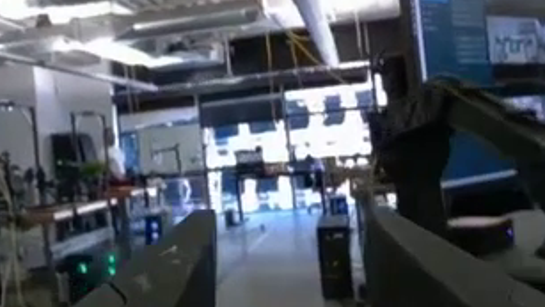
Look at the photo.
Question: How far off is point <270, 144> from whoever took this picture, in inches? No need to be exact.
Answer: The camera is 237 inches from point <270, 144>.

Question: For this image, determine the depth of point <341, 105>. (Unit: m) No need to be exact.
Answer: 5.95 metres, roughly.

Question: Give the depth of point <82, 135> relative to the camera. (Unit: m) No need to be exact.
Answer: It's 5.83 metres away.

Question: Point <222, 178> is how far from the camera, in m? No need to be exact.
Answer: Estimated at 6.02 metres.

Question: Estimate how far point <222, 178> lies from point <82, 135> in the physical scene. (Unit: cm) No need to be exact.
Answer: 152 centimetres or so.

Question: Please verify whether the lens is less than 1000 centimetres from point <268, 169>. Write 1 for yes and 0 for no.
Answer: 1

